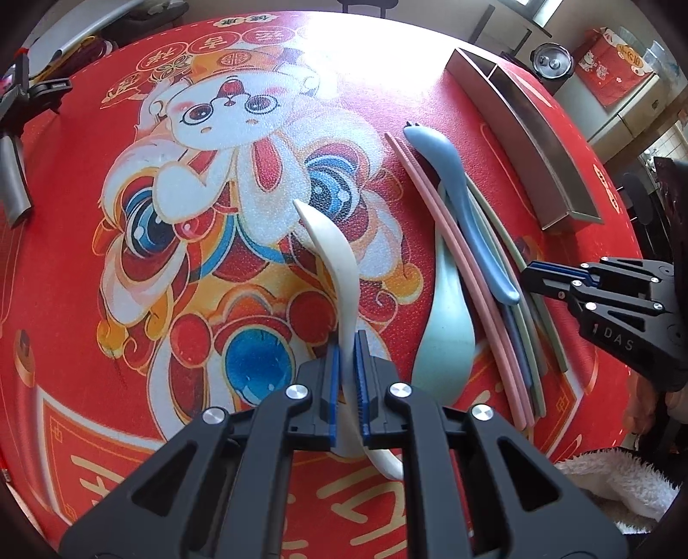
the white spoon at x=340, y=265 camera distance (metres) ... 0.113
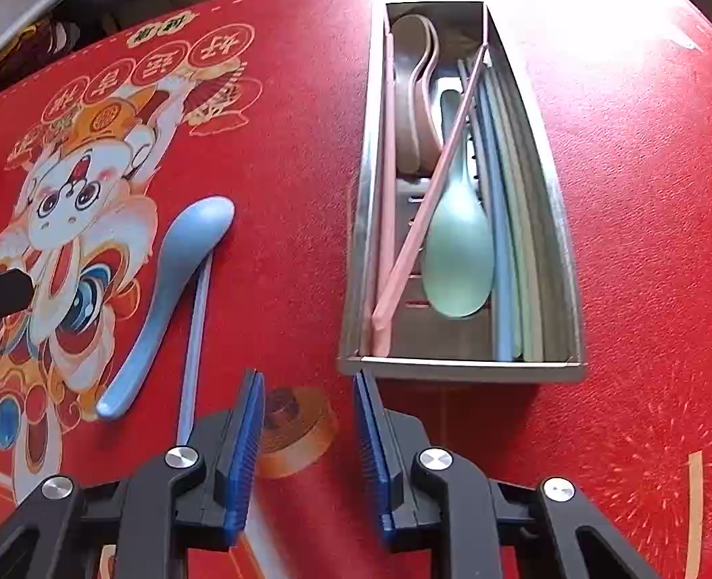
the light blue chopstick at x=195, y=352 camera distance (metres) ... 0.209
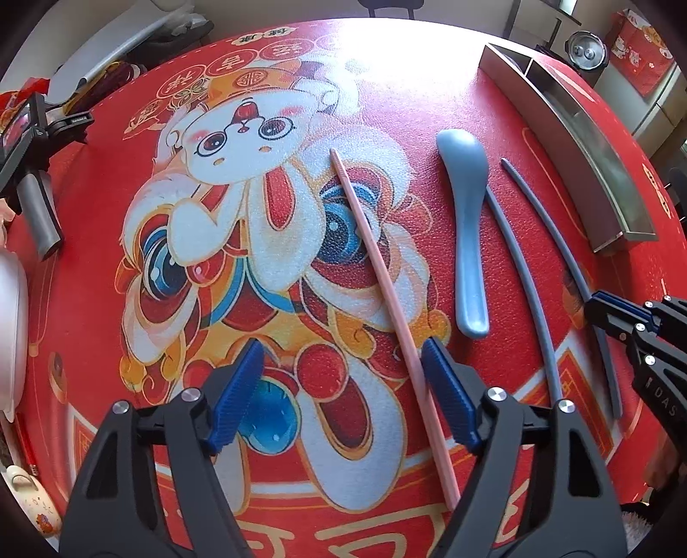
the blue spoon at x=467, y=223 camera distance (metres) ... 0.138
